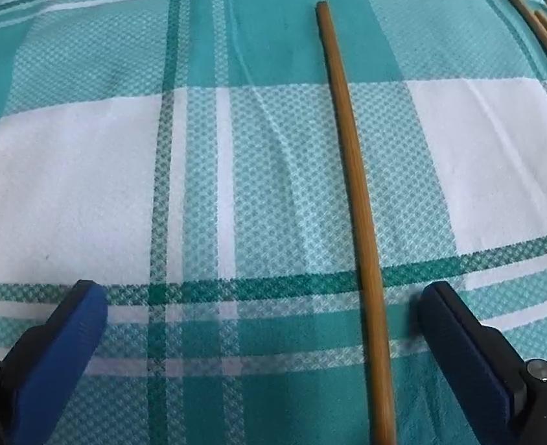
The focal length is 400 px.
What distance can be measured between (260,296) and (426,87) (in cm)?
10.4

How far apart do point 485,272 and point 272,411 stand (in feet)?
0.26

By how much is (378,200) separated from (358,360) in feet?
0.17

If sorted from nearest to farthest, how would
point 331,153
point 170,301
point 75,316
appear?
point 75,316
point 170,301
point 331,153

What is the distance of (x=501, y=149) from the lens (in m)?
0.14

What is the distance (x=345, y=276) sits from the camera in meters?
0.12

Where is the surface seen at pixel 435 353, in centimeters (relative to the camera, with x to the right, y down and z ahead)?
(4.4, 3.7, 10.0)

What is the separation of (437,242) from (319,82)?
0.07 m

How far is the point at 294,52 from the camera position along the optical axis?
152 mm

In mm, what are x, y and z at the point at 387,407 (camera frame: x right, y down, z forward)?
(32, 53, 101)

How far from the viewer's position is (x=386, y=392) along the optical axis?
0.10 metres

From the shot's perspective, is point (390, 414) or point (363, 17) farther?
point (363, 17)

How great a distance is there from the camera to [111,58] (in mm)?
151

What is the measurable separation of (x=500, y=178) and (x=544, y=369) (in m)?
0.08

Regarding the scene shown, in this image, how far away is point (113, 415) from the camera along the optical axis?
0.10 meters

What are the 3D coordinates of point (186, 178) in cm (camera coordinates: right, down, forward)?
(-2.8, -1.4, 12.8)

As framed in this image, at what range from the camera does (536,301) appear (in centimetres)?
11.2

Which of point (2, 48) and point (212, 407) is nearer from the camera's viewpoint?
point (212, 407)

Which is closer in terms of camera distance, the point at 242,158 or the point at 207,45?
the point at 242,158

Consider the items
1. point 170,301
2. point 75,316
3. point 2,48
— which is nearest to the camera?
point 75,316

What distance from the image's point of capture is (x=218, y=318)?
11.1 cm

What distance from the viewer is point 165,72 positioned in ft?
0.48

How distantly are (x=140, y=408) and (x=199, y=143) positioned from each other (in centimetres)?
8.8
